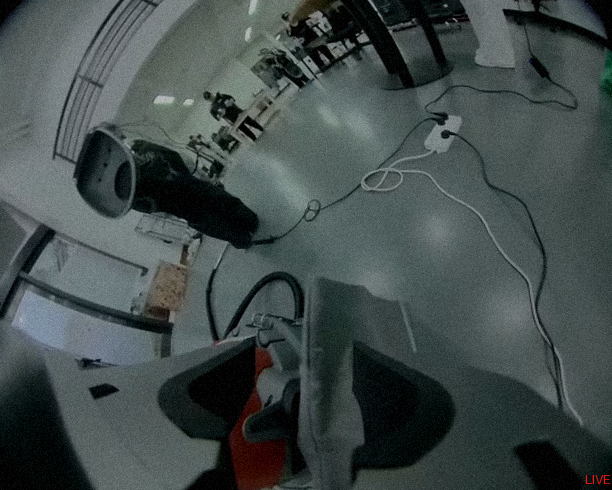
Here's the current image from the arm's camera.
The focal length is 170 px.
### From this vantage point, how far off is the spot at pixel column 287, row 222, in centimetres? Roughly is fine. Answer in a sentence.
The camera sees the spot at pixel column 287, row 222 at a depth of 97 cm.

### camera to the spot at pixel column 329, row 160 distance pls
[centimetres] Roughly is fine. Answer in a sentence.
From the lens, the spot at pixel column 329, row 160 is about 96 cm away.

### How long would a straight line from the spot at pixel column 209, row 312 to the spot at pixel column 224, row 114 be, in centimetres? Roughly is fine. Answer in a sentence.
The spot at pixel column 209, row 312 and the spot at pixel column 224, row 114 sit about 355 cm from each other.

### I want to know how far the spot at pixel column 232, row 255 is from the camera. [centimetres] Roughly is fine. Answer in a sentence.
The spot at pixel column 232, row 255 is at a depth of 132 cm.

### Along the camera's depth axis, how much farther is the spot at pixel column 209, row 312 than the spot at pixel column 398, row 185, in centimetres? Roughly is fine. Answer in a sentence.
From the viewpoint, the spot at pixel column 209, row 312 is farther than the spot at pixel column 398, row 185 by approximately 62 cm.

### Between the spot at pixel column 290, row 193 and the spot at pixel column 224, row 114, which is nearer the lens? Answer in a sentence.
Between the spot at pixel column 224, row 114 and the spot at pixel column 290, row 193, the one more in the foreground is the spot at pixel column 290, row 193.

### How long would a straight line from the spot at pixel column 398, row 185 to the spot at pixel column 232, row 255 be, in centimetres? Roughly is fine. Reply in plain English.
Straight-line distance, the spot at pixel column 398, row 185 to the spot at pixel column 232, row 255: 123 cm.

